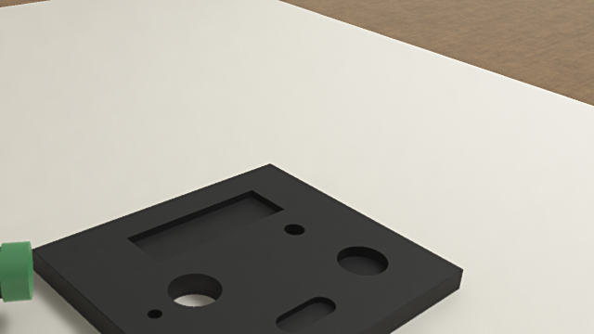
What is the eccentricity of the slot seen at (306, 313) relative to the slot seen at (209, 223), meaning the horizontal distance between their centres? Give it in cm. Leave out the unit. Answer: 10.4
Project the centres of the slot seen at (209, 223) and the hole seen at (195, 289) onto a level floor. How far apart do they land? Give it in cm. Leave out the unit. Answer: 6.9
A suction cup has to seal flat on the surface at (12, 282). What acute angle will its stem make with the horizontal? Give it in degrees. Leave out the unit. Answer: 14
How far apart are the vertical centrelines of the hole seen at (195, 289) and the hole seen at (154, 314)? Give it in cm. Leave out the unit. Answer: 2.9
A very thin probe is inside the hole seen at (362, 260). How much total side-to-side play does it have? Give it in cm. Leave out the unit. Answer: 3.1
